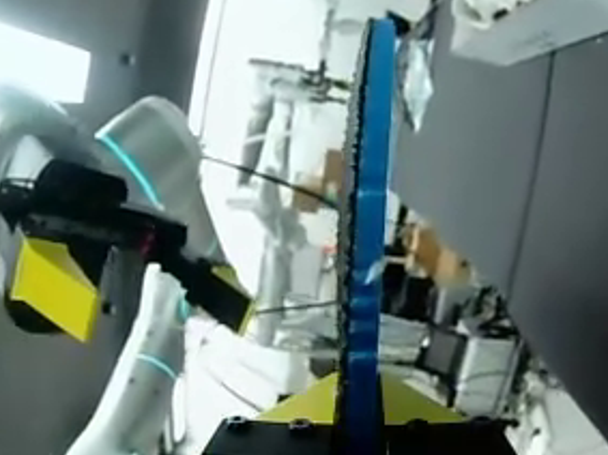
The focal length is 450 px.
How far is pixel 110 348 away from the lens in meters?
4.89

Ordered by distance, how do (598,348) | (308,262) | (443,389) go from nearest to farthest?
(598,348)
(443,389)
(308,262)

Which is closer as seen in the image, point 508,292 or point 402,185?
point 508,292

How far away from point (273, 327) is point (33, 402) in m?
2.81

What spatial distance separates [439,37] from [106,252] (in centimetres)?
124.8

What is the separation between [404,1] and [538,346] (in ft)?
15.83

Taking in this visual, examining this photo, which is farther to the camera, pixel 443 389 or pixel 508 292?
pixel 443 389

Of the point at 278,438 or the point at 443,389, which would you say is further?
the point at 443,389

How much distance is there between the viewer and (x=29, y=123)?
0.27 meters

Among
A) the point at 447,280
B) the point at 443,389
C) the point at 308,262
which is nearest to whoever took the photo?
the point at 443,389

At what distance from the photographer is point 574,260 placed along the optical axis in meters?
0.43

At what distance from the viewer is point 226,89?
4817 millimetres

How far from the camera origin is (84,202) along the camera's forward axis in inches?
9.35

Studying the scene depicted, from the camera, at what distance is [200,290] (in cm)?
24.6

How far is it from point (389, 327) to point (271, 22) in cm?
375.1

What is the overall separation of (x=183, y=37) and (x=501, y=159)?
465.9 cm

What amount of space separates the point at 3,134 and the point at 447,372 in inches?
81.20

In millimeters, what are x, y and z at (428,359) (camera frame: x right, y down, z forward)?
(572, 625, 2020)

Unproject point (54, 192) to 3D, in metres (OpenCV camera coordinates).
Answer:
(-0.138, -0.018, 0.223)

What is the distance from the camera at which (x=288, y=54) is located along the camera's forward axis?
468.2 centimetres

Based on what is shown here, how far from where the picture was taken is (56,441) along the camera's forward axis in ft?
11.82

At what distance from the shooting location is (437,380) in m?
2.05

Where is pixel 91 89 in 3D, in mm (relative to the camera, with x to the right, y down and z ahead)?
(-2042, -1273, 3839)
